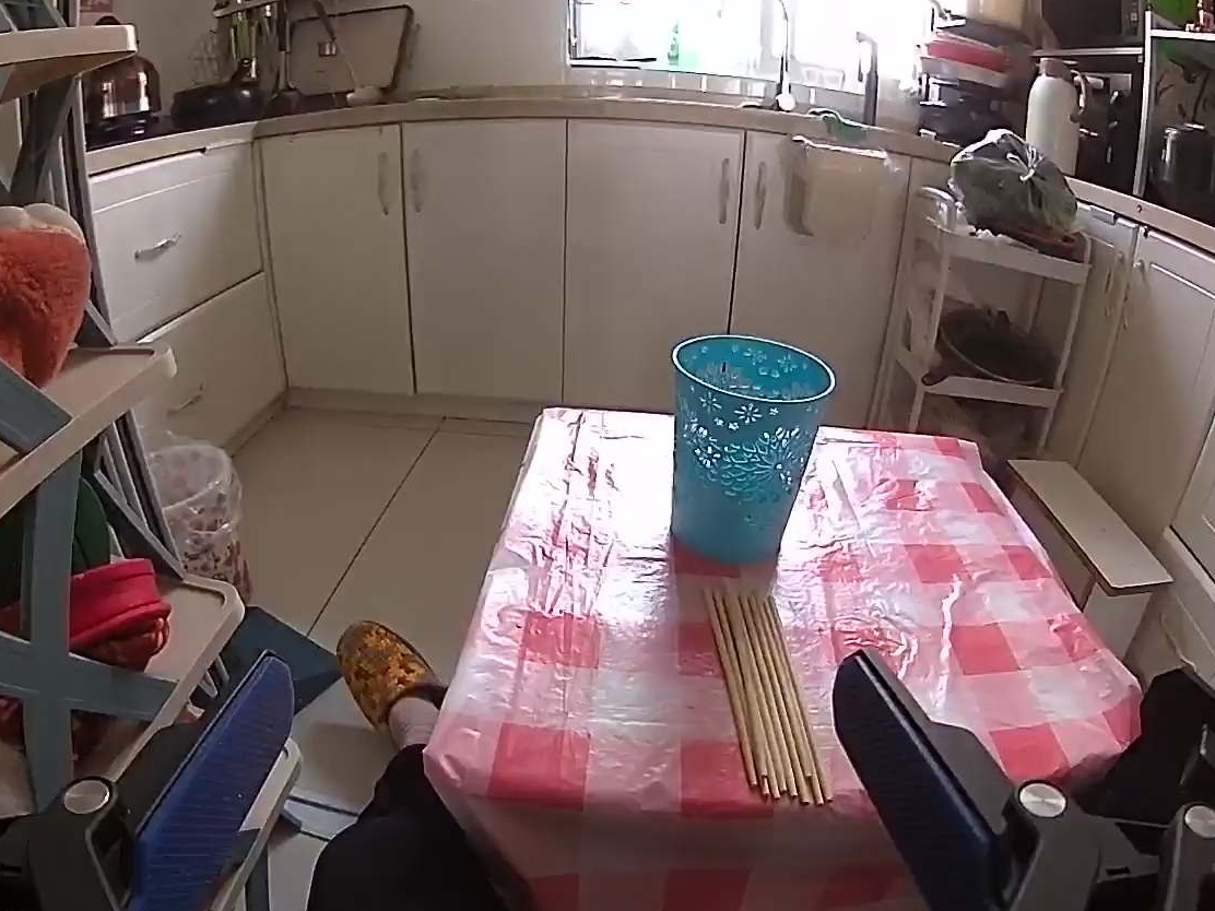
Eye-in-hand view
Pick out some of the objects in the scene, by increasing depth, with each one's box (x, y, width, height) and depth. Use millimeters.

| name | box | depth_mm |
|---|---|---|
| wooden chopstick | [705, 585, 124, 219] | 371 |
| teal plastic basket | [672, 335, 163, 230] | 469 |
| yellow patterned shoe | [335, 622, 109, 105] | 849 |
| green plastic bag | [949, 129, 129, 108] | 968 |
| white thermos bottle | [1025, 58, 55, 118] | 1064 |
| metal kettle | [83, 16, 79, 111] | 1120 |

